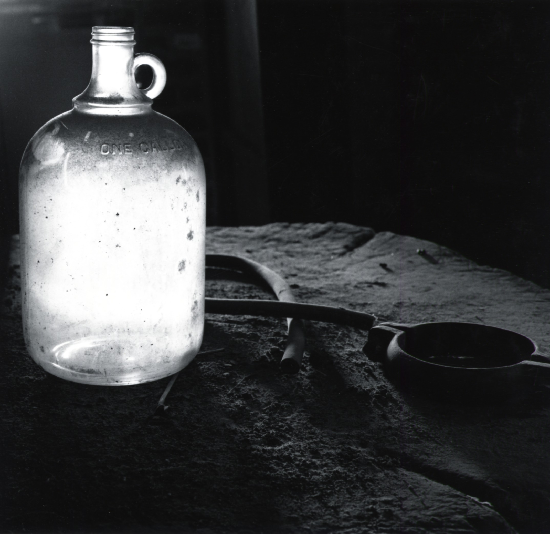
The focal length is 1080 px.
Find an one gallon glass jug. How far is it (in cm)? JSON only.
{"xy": [113, 230], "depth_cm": 90.7}
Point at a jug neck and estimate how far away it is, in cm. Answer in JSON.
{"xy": [112, 75], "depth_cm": 89.2}
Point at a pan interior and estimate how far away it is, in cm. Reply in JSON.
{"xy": [466, 345], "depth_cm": 97.9}
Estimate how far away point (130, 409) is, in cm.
88.8
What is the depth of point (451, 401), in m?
0.911
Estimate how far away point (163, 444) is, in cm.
83.7
